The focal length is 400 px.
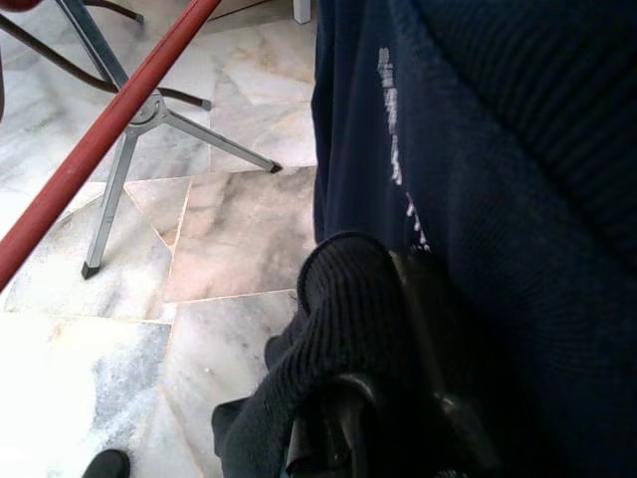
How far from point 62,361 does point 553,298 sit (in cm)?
85.9

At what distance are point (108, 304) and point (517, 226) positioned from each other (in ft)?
2.794

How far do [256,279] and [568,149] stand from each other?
2.557 feet

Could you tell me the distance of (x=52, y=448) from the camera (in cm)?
65.6

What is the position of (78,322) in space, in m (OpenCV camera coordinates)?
(-0.454, 0.170, 0.762)

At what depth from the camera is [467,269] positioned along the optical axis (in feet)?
0.217

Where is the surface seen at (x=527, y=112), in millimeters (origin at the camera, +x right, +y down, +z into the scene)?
(28, -16, 53)

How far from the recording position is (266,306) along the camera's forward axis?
777 millimetres

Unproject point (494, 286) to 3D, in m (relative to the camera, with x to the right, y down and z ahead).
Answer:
(0.028, 0.009, 0.064)

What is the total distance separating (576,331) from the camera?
59mm

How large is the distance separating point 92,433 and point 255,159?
0.592 m

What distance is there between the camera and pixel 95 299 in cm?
78.5

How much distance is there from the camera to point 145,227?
86.7 cm

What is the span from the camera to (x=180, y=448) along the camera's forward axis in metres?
0.654

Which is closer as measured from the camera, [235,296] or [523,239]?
[523,239]

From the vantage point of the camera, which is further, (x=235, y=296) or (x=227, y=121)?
(x=227, y=121)

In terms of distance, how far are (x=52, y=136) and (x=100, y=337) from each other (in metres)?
0.559

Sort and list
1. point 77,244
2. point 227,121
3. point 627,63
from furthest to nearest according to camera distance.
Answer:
point 227,121, point 77,244, point 627,63

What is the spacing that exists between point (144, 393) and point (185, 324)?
0.441ft

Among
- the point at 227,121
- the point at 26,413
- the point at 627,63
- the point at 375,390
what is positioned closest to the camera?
the point at 627,63

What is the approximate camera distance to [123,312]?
2.532ft

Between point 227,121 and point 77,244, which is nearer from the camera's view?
point 77,244

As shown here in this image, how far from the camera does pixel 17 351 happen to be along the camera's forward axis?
735 mm
